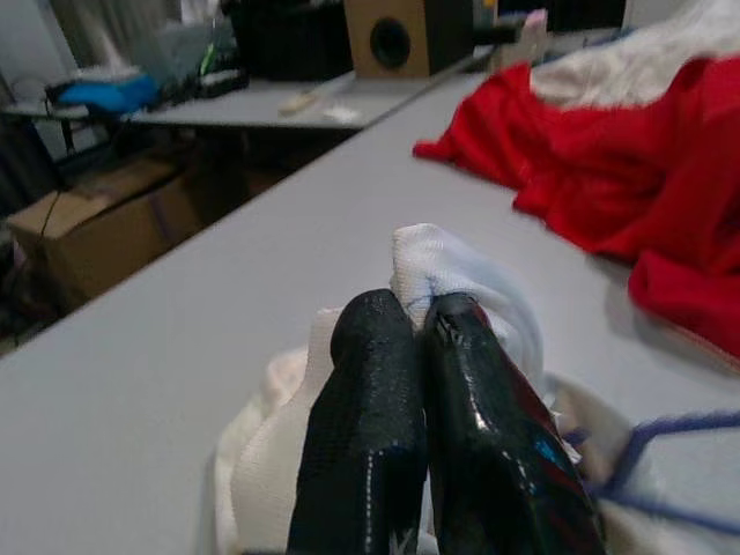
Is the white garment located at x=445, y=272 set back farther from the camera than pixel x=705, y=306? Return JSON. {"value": false}
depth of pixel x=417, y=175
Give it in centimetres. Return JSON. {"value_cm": 64.2}
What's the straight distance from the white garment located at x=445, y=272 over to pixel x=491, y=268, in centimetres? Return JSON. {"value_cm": 1.6}
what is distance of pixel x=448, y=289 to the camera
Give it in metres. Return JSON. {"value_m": 0.097}
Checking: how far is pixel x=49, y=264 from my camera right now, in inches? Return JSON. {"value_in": 40.6}
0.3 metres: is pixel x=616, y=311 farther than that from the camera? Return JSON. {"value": true}
